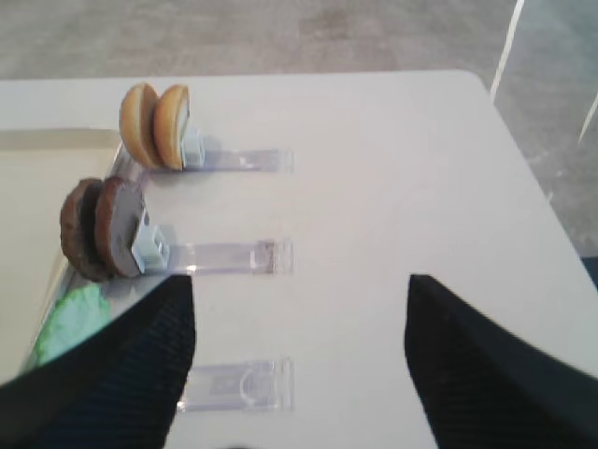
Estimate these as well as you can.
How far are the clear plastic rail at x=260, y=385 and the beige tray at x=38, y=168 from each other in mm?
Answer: 381
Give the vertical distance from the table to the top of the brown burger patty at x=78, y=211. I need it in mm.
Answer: 93
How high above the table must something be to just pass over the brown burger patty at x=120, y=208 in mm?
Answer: 94
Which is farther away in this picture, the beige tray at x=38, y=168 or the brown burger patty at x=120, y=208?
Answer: beige tray
